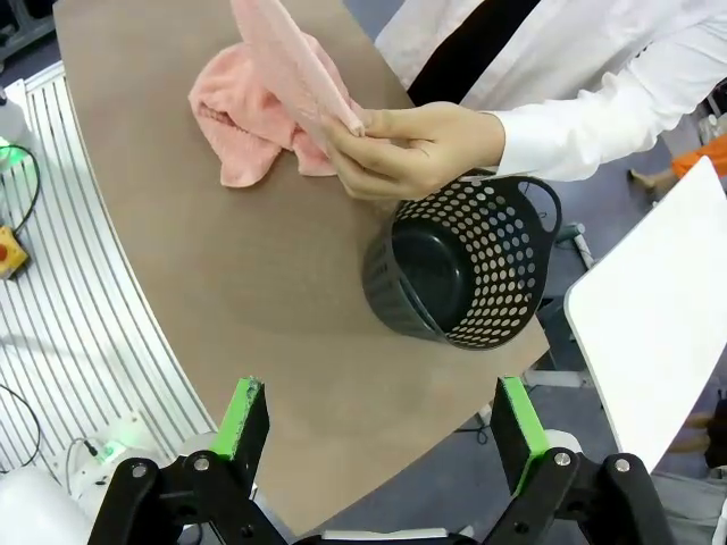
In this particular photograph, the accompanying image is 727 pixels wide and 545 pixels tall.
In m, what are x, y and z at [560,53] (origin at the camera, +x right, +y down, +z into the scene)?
(0.302, -0.348, 0.514)

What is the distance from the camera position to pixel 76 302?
0.654 meters

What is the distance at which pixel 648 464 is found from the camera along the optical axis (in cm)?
82.5

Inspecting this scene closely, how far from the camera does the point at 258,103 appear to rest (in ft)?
1.986

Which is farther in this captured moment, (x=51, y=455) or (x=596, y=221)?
(x=596, y=221)

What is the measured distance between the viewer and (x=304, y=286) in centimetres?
64.8

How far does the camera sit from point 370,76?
0.748 metres

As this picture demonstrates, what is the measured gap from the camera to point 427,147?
348mm

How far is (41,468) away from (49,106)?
2.570 ft

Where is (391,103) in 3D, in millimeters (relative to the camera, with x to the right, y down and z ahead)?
(53, -343, 749)

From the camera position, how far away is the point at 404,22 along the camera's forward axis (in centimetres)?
69.1

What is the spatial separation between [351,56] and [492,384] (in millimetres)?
694

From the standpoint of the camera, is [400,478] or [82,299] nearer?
[82,299]

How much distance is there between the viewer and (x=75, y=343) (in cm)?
64.1

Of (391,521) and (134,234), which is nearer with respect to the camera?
(134,234)

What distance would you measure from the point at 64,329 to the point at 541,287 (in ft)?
2.748

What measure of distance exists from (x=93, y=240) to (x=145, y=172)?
0.694 ft

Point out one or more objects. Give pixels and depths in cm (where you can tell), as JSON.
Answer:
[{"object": "towel", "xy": [273, 91]}, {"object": "basket", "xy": [467, 271], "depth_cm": 71.0}]
